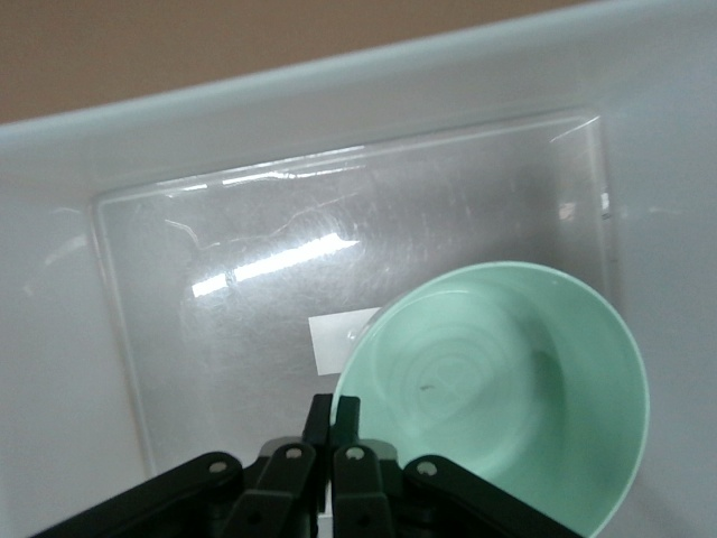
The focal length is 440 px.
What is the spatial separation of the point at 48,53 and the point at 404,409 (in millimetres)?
290

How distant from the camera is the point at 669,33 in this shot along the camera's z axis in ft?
0.50

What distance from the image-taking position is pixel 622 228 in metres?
0.23

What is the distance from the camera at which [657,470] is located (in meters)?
0.25

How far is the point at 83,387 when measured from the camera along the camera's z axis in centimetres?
24.8

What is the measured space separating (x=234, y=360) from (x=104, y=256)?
0.10 meters

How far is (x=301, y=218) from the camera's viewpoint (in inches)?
9.86

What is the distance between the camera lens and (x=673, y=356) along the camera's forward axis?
219mm

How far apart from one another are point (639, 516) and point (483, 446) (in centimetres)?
12.5

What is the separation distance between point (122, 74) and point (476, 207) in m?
0.22

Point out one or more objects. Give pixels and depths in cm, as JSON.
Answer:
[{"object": "bowl", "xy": [504, 392], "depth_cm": 21.5}, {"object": "box floor", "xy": [225, 337], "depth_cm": 26.2}]

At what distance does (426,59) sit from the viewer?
0.15 meters

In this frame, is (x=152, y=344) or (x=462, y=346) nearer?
(x=462, y=346)

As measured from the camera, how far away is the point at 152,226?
0.849 ft

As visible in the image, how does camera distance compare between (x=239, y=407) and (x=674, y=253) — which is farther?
(x=239, y=407)

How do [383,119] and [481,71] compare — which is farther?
[383,119]

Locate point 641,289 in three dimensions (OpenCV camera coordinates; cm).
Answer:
(15.1, 0.9, 23.3)

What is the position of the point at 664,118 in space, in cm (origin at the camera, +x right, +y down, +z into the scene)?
(13.4, -6.9, 19.0)
